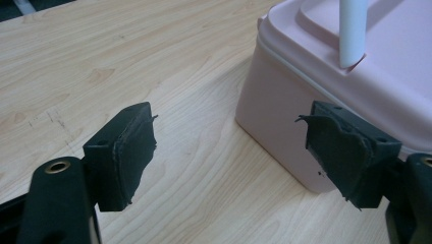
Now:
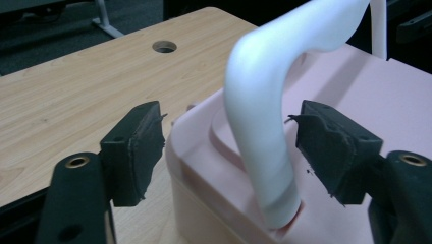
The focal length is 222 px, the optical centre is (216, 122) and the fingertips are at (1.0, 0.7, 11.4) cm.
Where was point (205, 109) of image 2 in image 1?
[292, 2]
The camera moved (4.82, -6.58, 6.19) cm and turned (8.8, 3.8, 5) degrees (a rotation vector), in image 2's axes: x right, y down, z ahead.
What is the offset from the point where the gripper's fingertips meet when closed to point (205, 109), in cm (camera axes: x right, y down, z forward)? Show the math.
Same point in image 1: (292, 2)
Lens distortion: small
Corrected for the turn = (292, 2) rotated by (-8.8, -3.8, -5) degrees = (263, 40)
Parallax in y = 40 - 109 = -69 px
Pixels from centre = 40 - 122 = -82 px
Depth = (focal length · move down - pixels from centre · move ahead) / parallax = (222 · (-6.58) - (-82) · 6.19) / (-69) = (-1460.76 - (-507.58)) / (-69) = -953.18 / (-69) = 13.8 cm
Right of the camera = (x - centre x) · depth / focal length = (205 - 216) · 13.8 / 222 = -0.7 cm
Down from the camera = (y - centre y) · depth / focal length = (109 - 122) · 13.8 / 222 = -0.8 cm
Offset = (right, down, depth) - fingertips = (-0.7, -0.8, 13.8) - (1.0, 0.7, 11.4) = (-1.7, -1.5, 2.4) cm
If I closed now, would that point be between the fingertips? no
